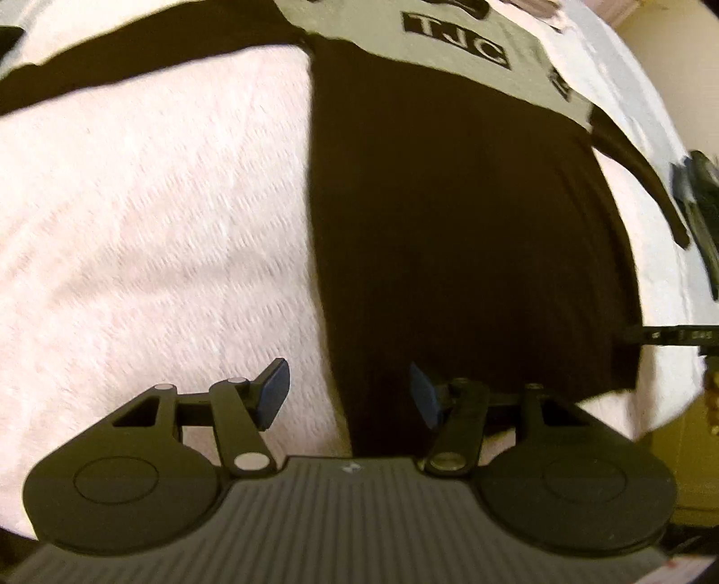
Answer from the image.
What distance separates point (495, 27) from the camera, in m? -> 0.361 m
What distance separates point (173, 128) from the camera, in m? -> 0.194 m
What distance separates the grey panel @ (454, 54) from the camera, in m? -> 0.304 m
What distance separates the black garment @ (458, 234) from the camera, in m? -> 0.237 m
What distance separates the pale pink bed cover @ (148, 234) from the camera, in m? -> 0.177 m
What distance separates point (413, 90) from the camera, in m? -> 0.265 m
